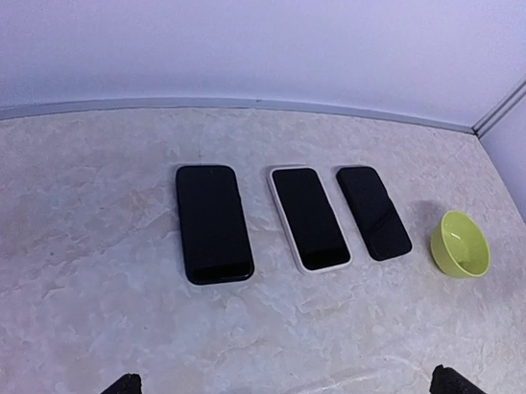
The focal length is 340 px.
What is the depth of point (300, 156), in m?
0.496
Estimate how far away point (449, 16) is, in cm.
45.2
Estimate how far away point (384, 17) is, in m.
0.441
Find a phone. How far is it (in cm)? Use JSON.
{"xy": [217, 250], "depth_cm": 36.9}
